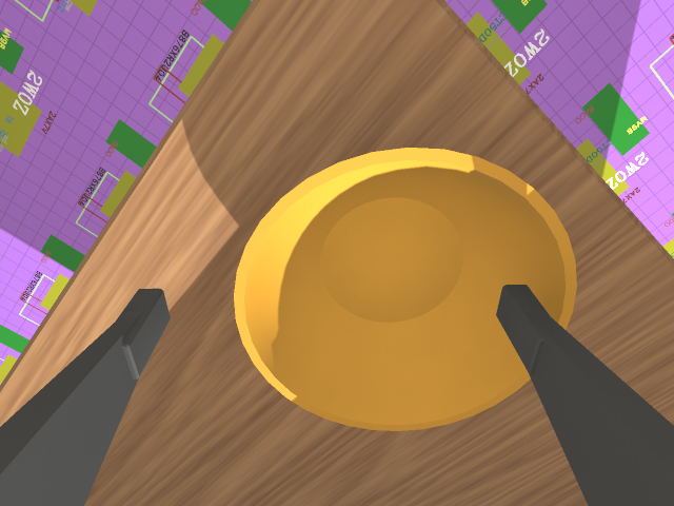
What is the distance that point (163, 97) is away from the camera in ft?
2.869

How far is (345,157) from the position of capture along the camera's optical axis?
13.3 cm

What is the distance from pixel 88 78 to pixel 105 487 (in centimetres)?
89.8

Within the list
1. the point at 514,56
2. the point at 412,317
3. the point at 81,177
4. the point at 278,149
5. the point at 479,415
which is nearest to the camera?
the point at 278,149

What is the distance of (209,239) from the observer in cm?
14.7

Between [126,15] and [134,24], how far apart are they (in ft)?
0.064

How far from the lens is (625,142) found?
905 mm

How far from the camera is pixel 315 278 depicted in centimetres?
14.8

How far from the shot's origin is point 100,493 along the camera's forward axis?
0.714ft

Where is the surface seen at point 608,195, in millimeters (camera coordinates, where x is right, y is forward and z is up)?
(91, 138, 19)

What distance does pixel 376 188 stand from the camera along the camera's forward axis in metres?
0.129

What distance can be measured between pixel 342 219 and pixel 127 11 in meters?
0.903

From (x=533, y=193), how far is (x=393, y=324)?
0.075m

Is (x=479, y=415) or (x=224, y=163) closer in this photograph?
(x=224, y=163)

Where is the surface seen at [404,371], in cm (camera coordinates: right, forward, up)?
(2.5, 15.3, -4.4)

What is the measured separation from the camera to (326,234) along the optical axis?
14.1 cm

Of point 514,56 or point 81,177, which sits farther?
point 81,177

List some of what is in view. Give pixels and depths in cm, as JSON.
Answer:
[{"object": "bowl", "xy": [399, 287], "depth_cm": 15.1}]
